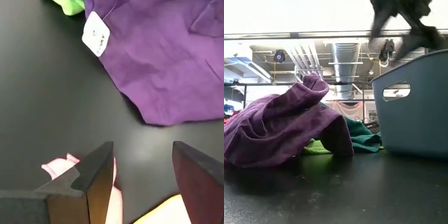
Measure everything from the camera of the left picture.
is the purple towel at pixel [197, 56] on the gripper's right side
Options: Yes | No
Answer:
Yes
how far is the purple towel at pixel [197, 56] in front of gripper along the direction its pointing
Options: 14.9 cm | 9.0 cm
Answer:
14.9 cm
